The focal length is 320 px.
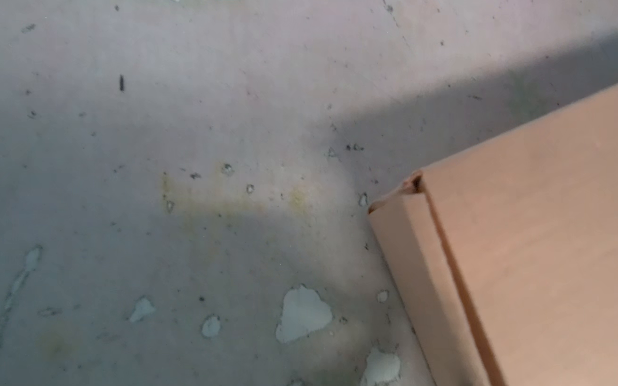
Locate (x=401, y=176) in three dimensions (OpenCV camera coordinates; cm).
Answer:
(3.9, -0.6, 12.8)

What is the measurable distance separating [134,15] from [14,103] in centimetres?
4.9

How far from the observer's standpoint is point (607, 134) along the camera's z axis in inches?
3.60

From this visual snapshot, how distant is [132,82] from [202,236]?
0.194 feet

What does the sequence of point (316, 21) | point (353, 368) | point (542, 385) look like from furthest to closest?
point (316, 21) → point (353, 368) → point (542, 385)

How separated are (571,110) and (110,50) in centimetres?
16.0

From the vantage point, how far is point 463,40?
5.61 inches

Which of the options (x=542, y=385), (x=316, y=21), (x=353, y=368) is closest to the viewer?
(x=542, y=385)

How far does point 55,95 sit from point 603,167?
18.4 centimetres

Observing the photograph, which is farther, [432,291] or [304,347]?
[304,347]

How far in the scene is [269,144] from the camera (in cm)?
12.8

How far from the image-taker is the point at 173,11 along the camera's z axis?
0.446 ft

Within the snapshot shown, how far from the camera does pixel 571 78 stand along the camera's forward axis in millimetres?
143

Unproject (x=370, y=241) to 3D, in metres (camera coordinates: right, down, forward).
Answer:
(0.025, 0.019, 0.122)

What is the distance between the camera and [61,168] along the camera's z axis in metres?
0.12

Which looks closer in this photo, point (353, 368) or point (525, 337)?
point (525, 337)

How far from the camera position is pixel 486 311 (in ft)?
0.25

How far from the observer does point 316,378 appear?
4.38 inches

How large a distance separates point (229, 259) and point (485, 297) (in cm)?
8.6

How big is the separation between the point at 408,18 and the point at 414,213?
9.8 cm

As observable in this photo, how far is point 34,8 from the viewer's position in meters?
0.13

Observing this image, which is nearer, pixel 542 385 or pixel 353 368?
pixel 542 385

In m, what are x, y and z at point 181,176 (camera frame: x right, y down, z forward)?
(-0.046, -0.005, 0.123)
